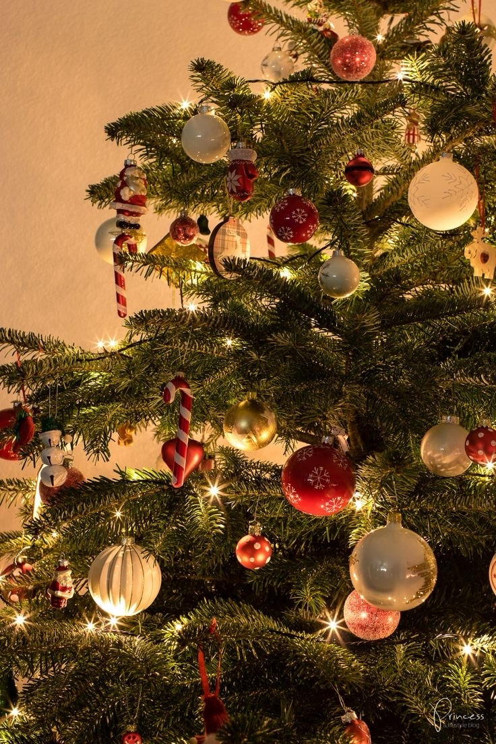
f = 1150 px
Query: Tell me the distance between the camera and the white ribbed bauble at [124, 579]. In meters, please. Format: JSON
Result: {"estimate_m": 1.26}
Query: Tell me the distance between the camera and the red glitter bauble at [318, 480]. In meters, please. Format: JSON
Result: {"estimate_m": 1.19}
Query: Tell me the distance between the camera and the white frosted bauble at [393, 567]. In meters, please. Format: JSON
Result: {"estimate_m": 1.15}
Query: Tell me the distance between the camera and the white ball with silver design at [443, 194]. In meters, please. Format: JSON
Result: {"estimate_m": 1.26}
Query: Tell me the distance between the camera and the striped candy cane at [181, 424]. In meters, please. Format: JSON
Result: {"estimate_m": 1.29}
Query: What's the minimum gripper opening that fits around the white ribbed bauble at [124, 579]? In meters, please. Format: JSON
Result: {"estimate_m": 0.08}
Query: longest dimension the striped candy cane at [181, 424]
In meters, please. Format: JSON
Result: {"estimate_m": 0.13}
